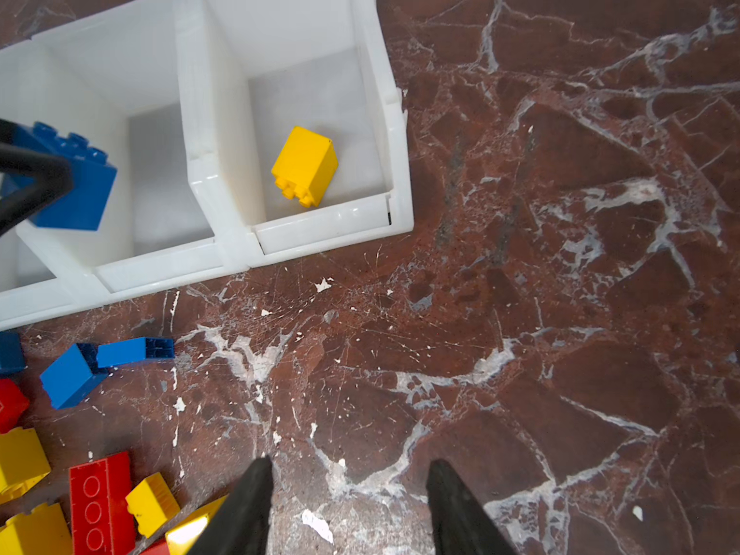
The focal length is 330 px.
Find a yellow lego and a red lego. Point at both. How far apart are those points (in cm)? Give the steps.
Yellow lego: pixel (5, 464), depth ≈ 24.3 cm
Red lego: pixel (101, 481), depth ≈ 23.7 cm
Gap across the image ≈ 7.7 cm
Depth gap = 24.3 - 23.7 = 0.6 cm
Distance = √(gap across the image² + depth gap²) = √(7.7² + 0.6²) = 7.7 cm
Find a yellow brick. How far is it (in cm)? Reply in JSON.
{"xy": [152, 505], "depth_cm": 23.3}
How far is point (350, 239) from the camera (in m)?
0.23
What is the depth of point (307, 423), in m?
0.24
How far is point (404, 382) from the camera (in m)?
0.23
